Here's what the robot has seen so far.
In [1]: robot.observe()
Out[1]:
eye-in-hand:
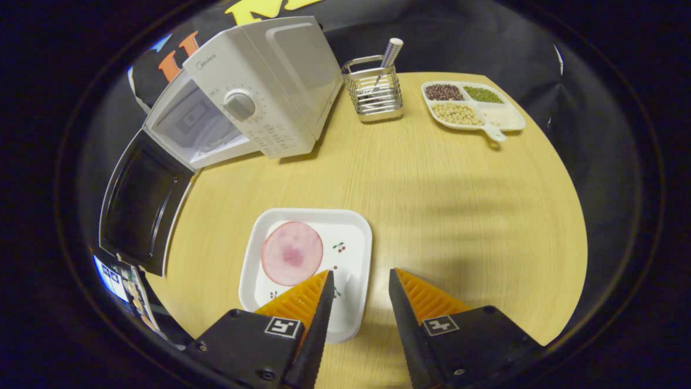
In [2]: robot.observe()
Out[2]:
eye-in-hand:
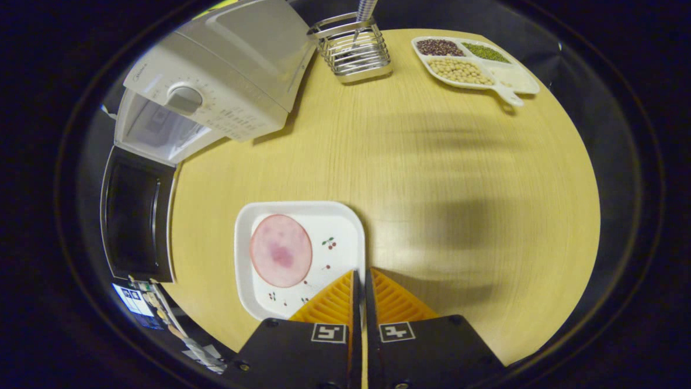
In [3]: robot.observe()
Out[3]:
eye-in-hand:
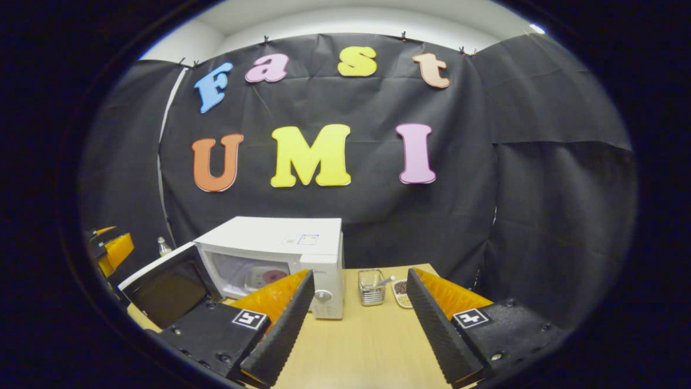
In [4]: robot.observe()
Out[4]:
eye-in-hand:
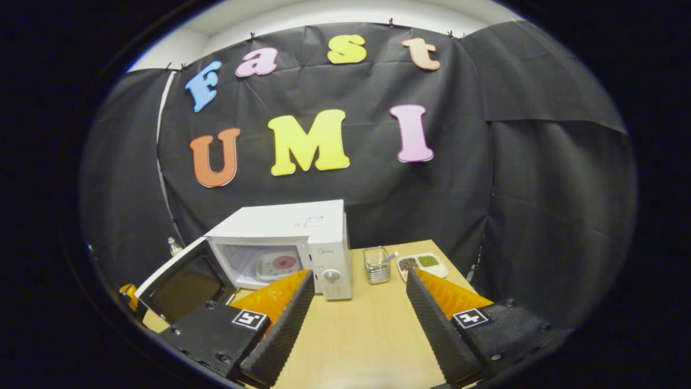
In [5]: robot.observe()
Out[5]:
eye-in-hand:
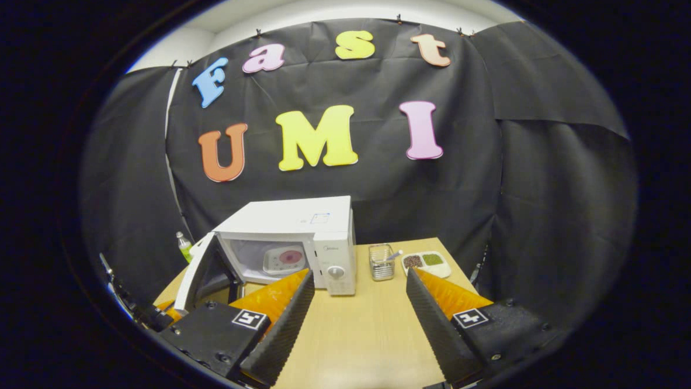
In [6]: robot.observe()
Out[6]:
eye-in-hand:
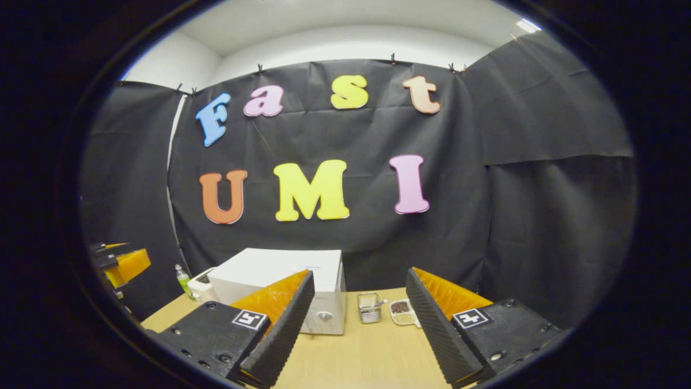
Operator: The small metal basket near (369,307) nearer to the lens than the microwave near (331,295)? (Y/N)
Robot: N
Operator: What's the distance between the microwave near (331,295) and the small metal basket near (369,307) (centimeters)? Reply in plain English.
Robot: Looks like 24.6 centimetres.
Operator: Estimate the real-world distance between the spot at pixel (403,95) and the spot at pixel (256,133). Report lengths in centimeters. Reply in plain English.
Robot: Somewhere around 82.4 centimetres.
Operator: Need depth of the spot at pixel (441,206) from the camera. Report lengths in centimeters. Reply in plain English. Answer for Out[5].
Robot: Somewhere near 84.6 centimetres.
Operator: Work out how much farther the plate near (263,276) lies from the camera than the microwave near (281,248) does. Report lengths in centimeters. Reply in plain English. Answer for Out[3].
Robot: My estimate is 13.5 centimetres.
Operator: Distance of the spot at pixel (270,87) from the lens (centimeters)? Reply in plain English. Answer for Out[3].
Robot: Estimated at 72.1 centimetres.
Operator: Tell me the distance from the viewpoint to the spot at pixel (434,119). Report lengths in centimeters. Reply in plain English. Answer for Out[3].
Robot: It's about 75.8 centimetres away.
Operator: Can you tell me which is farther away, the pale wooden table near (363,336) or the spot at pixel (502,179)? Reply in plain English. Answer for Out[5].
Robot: Farther: the spot at pixel (502,179)
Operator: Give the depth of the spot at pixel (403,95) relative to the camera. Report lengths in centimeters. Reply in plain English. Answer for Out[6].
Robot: It's 86.0 centimetres away.
